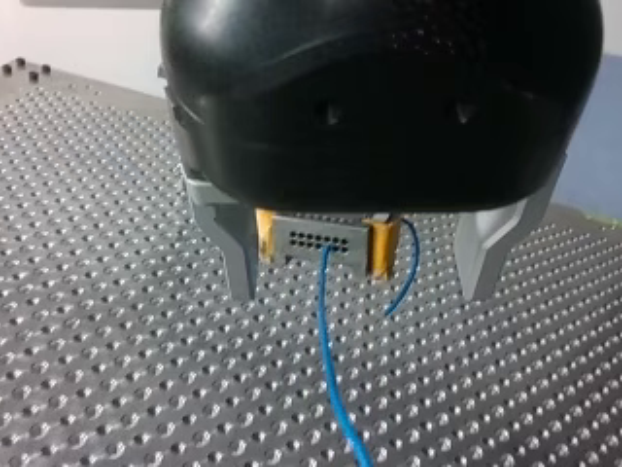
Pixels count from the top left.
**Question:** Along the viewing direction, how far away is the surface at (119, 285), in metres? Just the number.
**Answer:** 0.417

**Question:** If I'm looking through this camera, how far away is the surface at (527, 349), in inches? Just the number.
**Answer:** 17.9

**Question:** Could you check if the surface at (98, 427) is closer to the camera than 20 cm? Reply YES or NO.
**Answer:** NO.

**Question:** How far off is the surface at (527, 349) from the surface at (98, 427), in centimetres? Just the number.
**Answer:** 31.5

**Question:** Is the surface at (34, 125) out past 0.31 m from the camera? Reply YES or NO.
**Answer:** YES.

